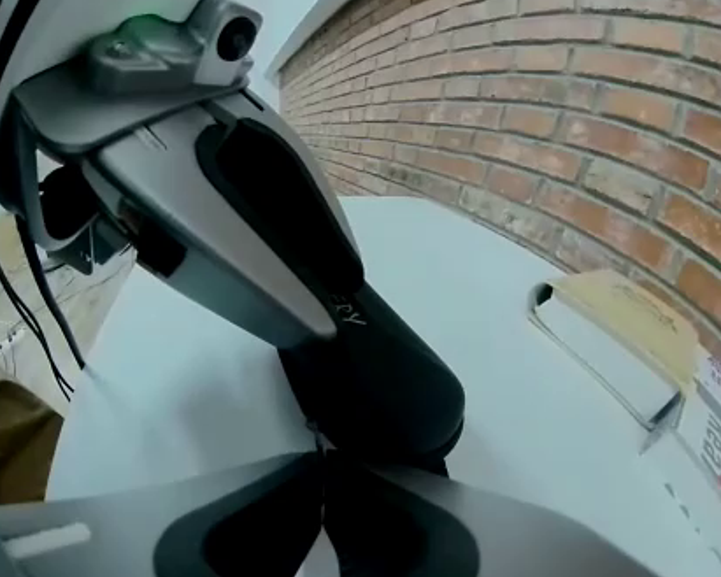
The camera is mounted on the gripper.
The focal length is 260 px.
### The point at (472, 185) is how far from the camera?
roughly 54.8cm

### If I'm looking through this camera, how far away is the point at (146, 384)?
roughly 12.6cm

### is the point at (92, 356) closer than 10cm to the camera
no

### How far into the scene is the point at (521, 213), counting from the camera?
roughly 45.5cm

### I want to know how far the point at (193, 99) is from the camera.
roughly 9.3cm

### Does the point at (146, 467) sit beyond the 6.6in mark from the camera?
no

